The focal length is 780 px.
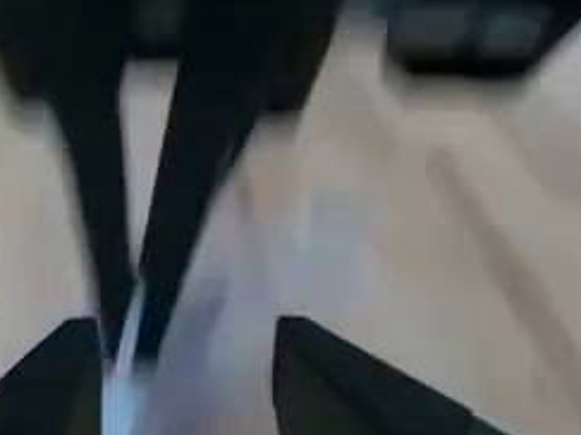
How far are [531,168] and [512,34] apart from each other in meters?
0.224

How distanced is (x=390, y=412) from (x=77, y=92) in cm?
10.2

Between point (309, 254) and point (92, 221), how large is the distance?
215 mm

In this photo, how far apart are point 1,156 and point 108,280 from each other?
287 mm

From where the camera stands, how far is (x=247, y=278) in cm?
35.0

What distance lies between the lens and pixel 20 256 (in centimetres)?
35.1

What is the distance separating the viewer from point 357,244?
36.9cm

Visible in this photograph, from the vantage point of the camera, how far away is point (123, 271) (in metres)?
0.153

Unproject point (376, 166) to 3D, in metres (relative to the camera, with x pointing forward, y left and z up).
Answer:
(0.412, -0.041, 0.026)

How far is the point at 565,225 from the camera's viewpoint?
383 millimetres

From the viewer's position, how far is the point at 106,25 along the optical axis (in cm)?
15.7

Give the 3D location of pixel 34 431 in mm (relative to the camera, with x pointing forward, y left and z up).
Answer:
(68, 23, -20)

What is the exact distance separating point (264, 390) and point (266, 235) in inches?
3.47

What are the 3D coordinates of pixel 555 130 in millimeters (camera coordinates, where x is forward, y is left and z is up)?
(439, -132, 44)

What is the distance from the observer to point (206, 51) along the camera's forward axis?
15.9cm

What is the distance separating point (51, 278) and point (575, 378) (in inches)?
8.47

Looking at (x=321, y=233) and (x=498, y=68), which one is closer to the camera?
(x=498, y=68)

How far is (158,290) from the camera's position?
154 millimetres

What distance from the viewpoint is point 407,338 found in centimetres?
32.9
